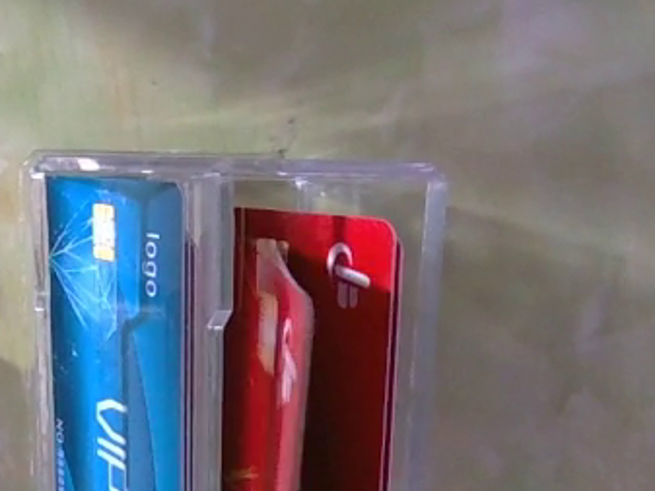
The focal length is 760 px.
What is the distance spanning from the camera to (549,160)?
0.579ft

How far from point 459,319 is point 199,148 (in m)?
0.072

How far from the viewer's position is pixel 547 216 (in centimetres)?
17.8

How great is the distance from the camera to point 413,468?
176 mm

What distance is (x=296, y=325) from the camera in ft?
0.383

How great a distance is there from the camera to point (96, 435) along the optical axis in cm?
15.1

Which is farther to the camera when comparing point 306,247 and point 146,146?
point 146,146

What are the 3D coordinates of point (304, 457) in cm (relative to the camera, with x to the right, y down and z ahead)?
(-0.4, 3.7, 12.8)

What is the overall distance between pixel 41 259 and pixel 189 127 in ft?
0.153

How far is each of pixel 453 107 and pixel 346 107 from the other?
2.4 centimetres

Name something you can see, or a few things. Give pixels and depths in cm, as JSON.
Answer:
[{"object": "blue credit card", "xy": [115, 406], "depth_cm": 14.4}, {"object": "red credit card", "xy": [364, 396], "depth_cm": 12.0}]

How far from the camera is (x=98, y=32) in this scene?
0.554ft

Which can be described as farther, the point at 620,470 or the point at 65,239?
the point at 620,470

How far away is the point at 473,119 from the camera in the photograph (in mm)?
175

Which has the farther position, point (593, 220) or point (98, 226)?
point (593, 220)

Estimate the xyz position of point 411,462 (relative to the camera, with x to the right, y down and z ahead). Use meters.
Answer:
(0.019, 0.051, 0.176)

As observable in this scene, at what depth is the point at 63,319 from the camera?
0.159m

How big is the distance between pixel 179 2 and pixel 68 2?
2.5cm
